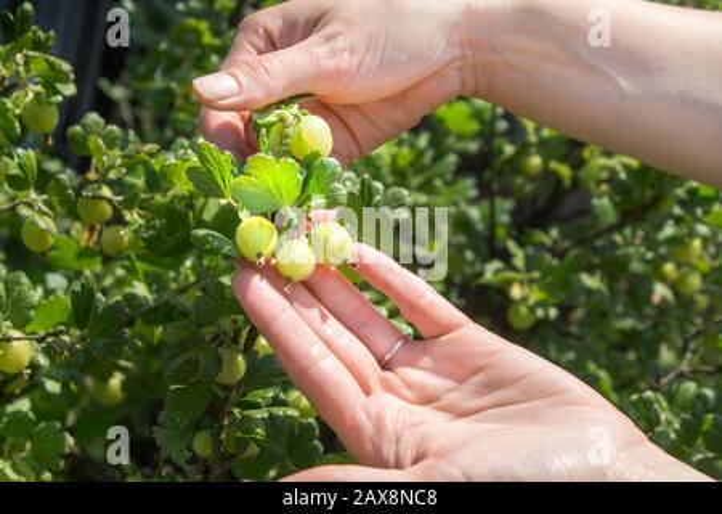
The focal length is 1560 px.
Operator: Please report the distance between the lens and the cluster of gooseberries at pixel (296, 241). Tell me briefly.
Robot: About 0.618 m from the camera.
Operator: Please report the distance between the lens and the unripe gooseberry at pixel (255, 238). Tell me briefly.
Robot: About 0.608 m from the camera.
Operator: Roughly how long would you say the cluster of gooseberries at pixel (296, 241) is? Tell me briefly.
Robot: That's around 0.066 m.
